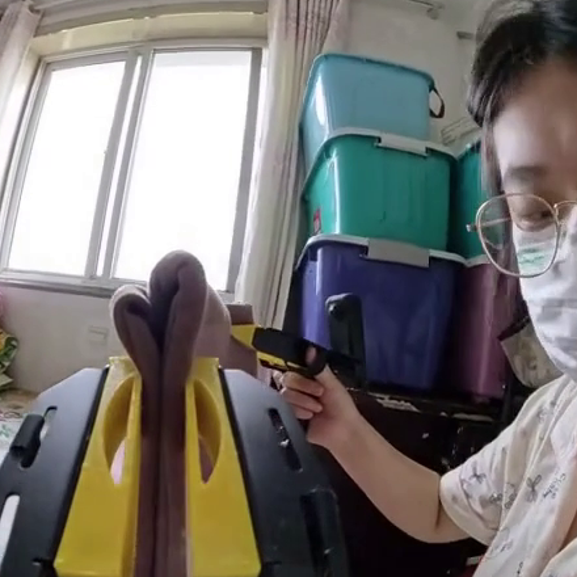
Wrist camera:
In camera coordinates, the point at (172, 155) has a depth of 2.29 metres.
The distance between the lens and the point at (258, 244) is 1.78 metres.
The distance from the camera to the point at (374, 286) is 1.28 metres.
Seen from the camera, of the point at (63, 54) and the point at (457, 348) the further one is the point at (63, 54).
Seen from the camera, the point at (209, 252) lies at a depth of 2.20 metres.
